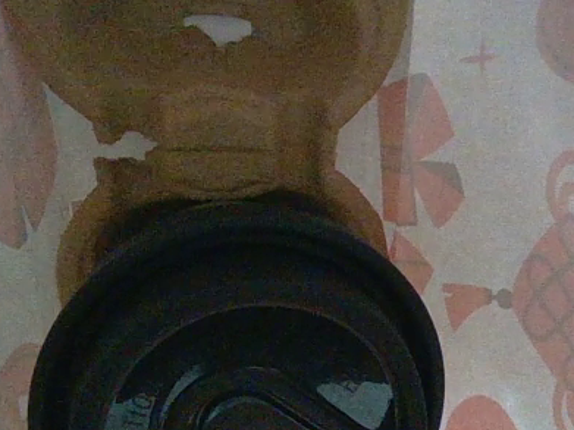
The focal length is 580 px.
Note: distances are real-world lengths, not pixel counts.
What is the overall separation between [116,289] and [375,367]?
4.2 centimetres

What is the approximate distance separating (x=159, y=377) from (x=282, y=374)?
19 millimetres

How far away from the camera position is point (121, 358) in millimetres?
86

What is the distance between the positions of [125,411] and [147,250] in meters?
0.025

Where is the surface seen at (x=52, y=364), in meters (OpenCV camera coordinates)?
(-0.037, 0.024, 0.094)

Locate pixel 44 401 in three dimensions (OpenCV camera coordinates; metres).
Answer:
(-0.039, 0.030, 0.095)

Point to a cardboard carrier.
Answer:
(206, 33)

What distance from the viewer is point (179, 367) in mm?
88

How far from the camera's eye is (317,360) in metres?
0.090

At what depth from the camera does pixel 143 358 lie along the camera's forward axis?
88mm

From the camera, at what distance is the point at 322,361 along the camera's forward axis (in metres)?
0.091

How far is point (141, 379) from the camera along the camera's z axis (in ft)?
0.288

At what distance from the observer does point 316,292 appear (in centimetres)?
8.9

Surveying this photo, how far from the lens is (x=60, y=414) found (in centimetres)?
9.5
